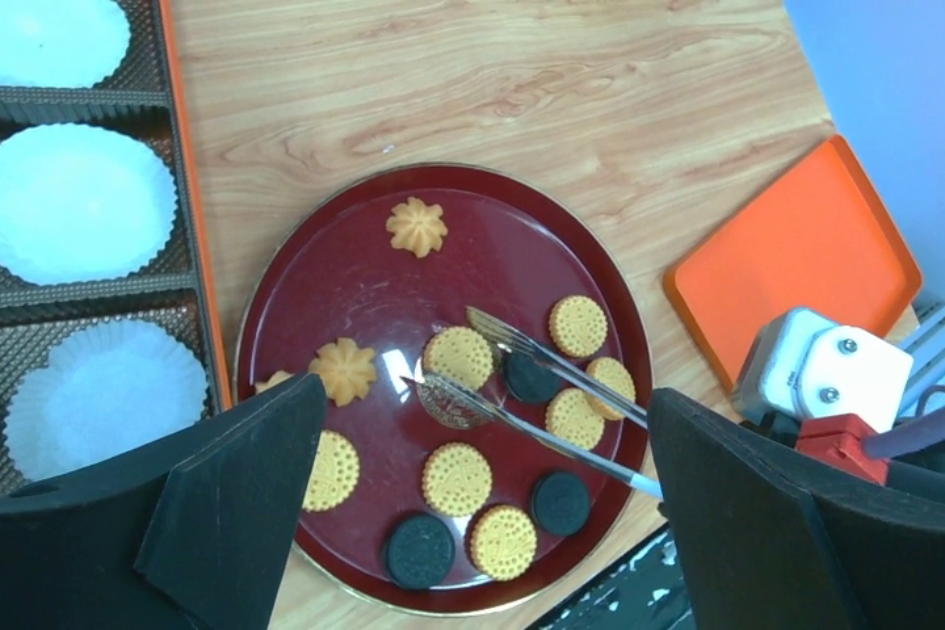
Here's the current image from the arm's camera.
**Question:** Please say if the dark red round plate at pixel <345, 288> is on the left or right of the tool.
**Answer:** Left.

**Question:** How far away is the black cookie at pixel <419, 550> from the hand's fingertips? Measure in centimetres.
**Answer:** 24.7 centimetres.

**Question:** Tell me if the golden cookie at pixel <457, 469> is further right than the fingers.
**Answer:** No.

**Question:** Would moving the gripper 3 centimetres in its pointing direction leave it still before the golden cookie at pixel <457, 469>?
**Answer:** Yes.

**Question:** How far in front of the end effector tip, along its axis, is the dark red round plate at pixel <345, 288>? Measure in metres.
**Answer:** 0.176 metres.

